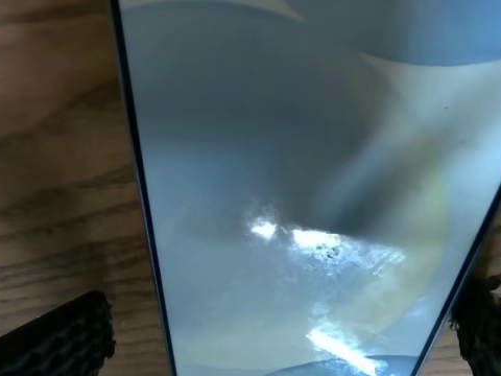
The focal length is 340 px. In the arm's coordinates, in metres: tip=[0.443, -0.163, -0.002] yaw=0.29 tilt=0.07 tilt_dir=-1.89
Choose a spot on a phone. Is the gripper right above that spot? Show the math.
Phone: pixel (327, 188)
Spot straight below the gripper: (272, 308)
Gap right in the image ≈ 0.012 m
Gap up in the image ≈ 0.042 m
Image right, in the arm's axes = (cos(yaw), sin(yaw)) = (cos(0.29), sin(0.29)) = (0.958, 0.286)
Image up, in the arm's axes = (-sin(yaw), cos(yaw)) = (-0.286, 0.958)
Move = gap right * image right + gap up * image up = 0.012 * (0.958, 0.286) + 0.042 * (-0.286, 0.958) = (-0.001, 0.044) m
Target = tip + move = (0.443, -0.163) + (-0.001, 0.044) = (0.442, -0.119) m
Length of the move = sqrt((-0.001)^2 + 0.044^2) = 0.044 m
Lined up (within 0.02 m)? 0.044 >= 0.02, so no
